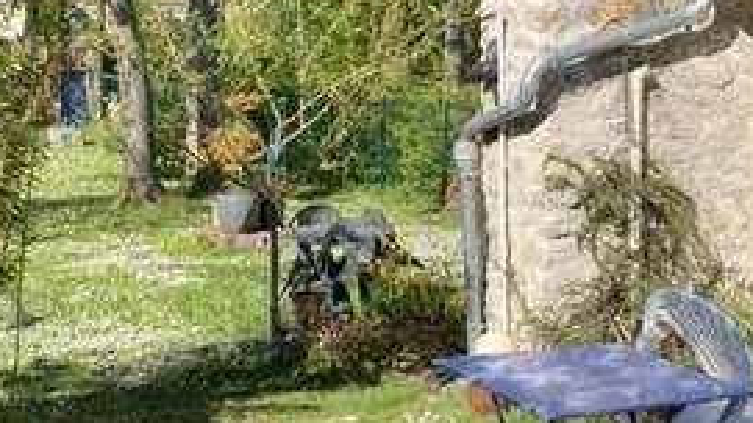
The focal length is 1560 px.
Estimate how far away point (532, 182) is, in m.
5.750
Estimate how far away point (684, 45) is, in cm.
565.7
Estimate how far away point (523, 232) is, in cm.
579.2
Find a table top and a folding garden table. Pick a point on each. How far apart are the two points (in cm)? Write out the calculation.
Table top: pixel (590, 382), depth: about 427.6 cm
Folding garden table: pixel (576, 402), depth: about 405.8 cm
Difference across the image: about 7.8 cm
Depth difference = 427.6 - 405.8 = 21.8 cm
Total distance = sqrt(difference across the image^2 + depth difference^2) = sqrt(7.8^2 + 21.8^2) = 23.2 cm
